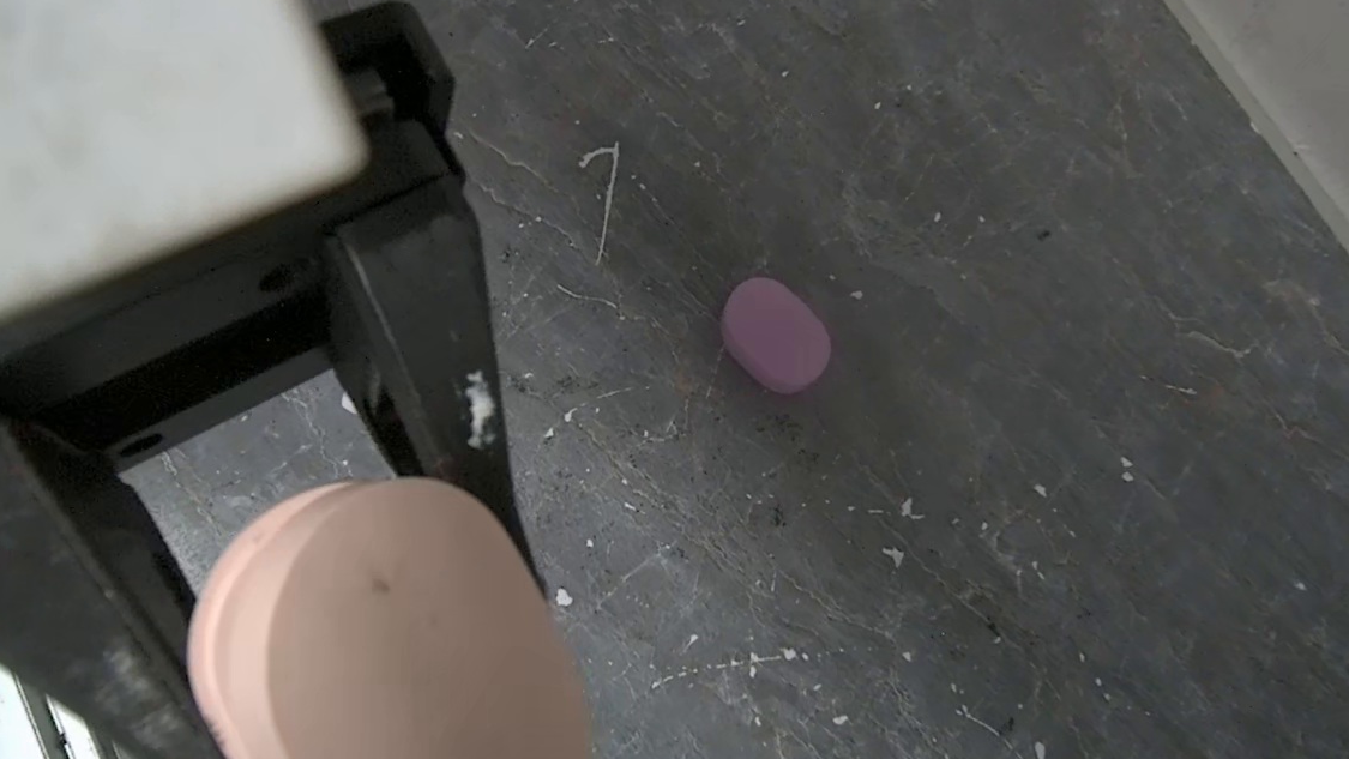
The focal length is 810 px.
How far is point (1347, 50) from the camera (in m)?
0.470
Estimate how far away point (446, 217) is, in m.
0.120
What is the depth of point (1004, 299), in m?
0.452
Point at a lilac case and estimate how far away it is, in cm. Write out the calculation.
Location: (777, 336)
Endpoints: (730, 291), (818, 379)
Span in the image = √((818 - 730)² + (379 - 291)²) = 124 px
Physical span ≈ 6.1 cm
Distance from the camera = focal length · physical span / span in the image = 810 · 6.1 / 124 = 39.8 cm
